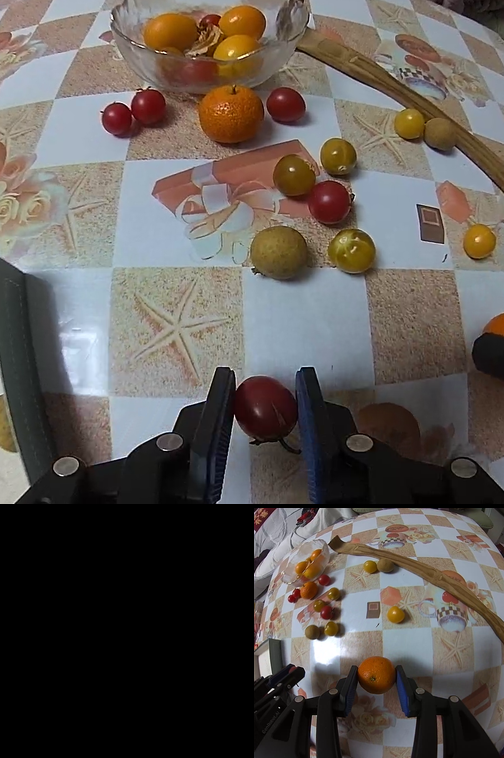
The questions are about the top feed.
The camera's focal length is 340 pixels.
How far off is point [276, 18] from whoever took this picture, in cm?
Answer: ~21.7 centimeters
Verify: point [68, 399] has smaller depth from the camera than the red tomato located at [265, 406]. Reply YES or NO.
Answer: NO
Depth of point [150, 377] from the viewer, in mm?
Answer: ~148 millimeters
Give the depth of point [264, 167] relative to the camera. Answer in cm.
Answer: ~19.5 centimeters
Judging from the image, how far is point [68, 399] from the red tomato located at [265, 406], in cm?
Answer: ~10.4 centimeters
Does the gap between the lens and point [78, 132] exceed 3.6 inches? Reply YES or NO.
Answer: YES
